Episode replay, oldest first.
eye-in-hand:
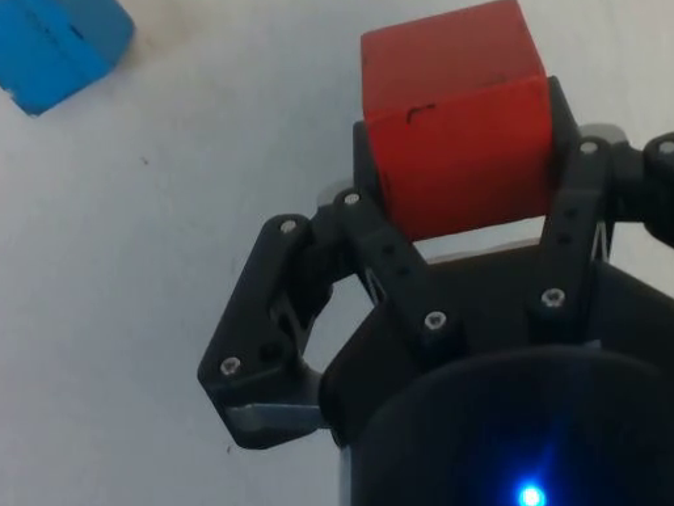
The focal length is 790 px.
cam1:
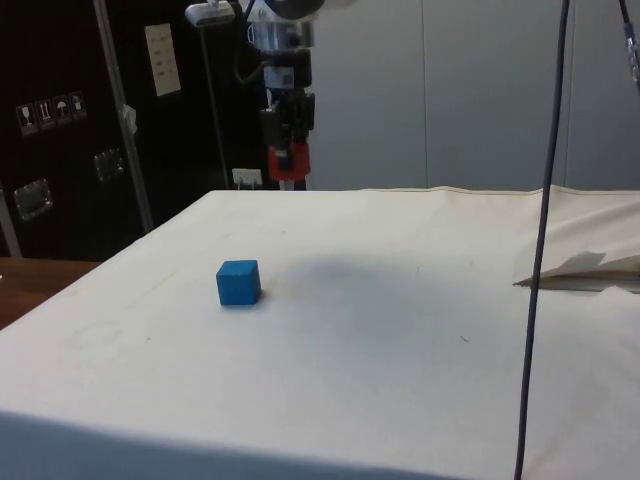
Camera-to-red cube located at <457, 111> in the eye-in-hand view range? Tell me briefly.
About 187 millimeters.
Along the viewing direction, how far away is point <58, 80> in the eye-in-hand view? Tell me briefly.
I'd estimate 357 millimeters.
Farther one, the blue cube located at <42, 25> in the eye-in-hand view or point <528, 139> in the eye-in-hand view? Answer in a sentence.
The blue cube located at <42, 25> in the eye-in-hand view is the more distant one.
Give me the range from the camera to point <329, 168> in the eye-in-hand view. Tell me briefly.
Somewhere near 446 millimeters.
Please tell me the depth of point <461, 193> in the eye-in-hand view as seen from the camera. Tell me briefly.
It's 202 millimeters away.
